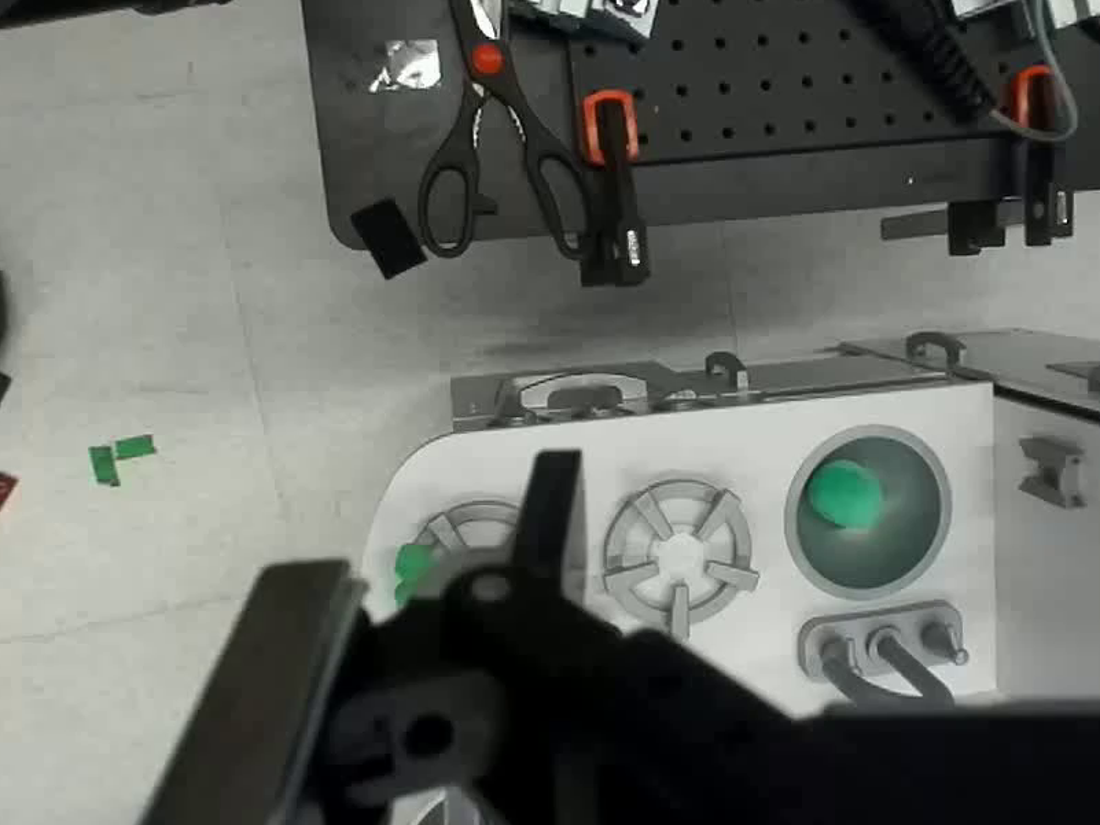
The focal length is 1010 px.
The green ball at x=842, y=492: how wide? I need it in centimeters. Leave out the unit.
7.6
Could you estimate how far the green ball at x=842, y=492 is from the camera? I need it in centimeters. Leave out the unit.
95.2
